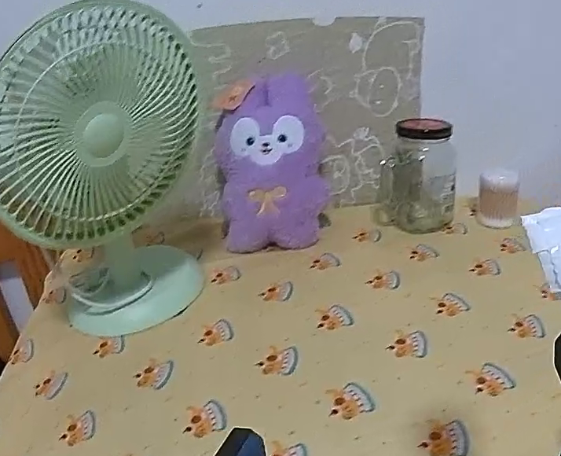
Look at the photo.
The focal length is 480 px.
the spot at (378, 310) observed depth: 0.470 m
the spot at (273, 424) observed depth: 0.350 m
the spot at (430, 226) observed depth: 0.616 m
